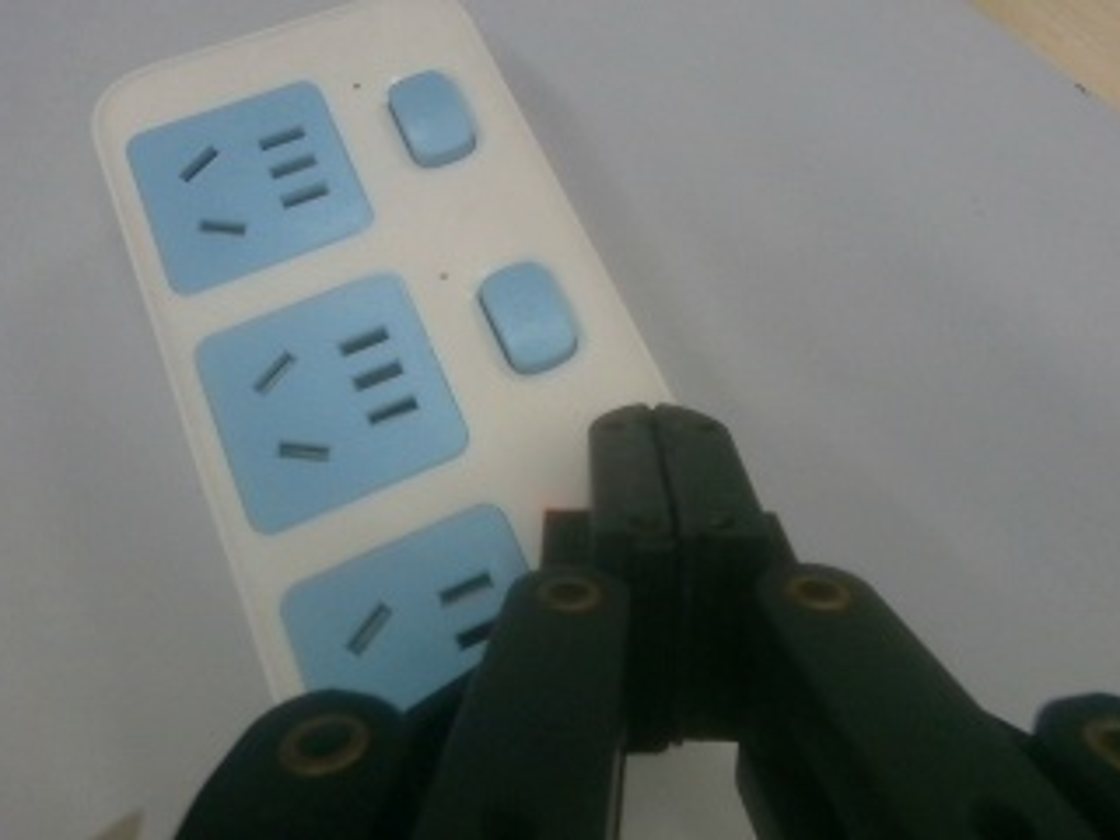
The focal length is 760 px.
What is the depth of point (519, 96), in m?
0.173
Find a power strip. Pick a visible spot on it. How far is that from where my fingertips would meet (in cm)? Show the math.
Where the fingertips would meet: pixel (643, 464), depth: about 11.2 cm
Power strip: pixel (400, 341), depth: about 12.1 cm
Ahead = object depth - fingertip depth = 12.1 - 11.2 = 0.9 cm
Right of the fingertips: about -3.8 cm
Down from the fingertips: about -1.9 cm
Distance = sqrt(ahead^2 + right^2 + down^2) = sqrt(0.9^2 + (-3.8)^2 + (-1.9)^2) = 4.3 cm
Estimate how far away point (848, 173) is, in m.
0.171
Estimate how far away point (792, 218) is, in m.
0.166
